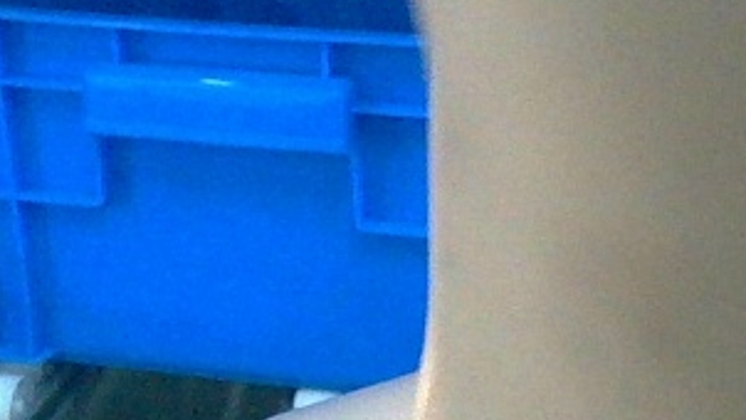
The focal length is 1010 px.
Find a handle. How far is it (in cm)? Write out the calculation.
Location: (287, 114)
Edges: (215, 143), (220, 72)
Apparent span = √((220 − 215)² + (143 − 72)²) = 71 px
Physical span ≈ 2.6 cm
Distance from the camera = focal length × physical span / apparent span = 1010 × 2.6 / 71 = 37.0 cm
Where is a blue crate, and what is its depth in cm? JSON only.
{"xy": [166, 142], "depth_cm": 38.6}
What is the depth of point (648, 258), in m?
0.05
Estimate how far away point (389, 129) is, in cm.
36.3
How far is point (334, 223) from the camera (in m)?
0.38
